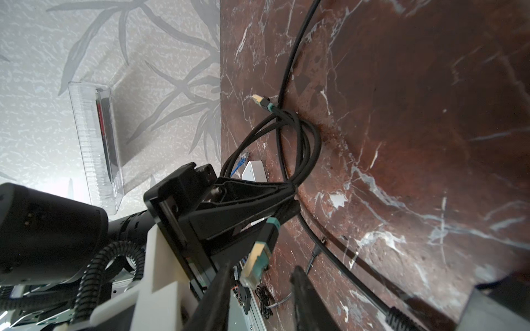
[request] To come in line with the gripper, should the plug at (316,250) be moved right or left in this photo? Return JSON.
[reply] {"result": "left"}
[request] Answer farther or closer: relative to the camera, which way must the gold-tipped connector at (257,258) move to reach the plug at (316,250)? Return JSON.
[reply] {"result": "farther"}
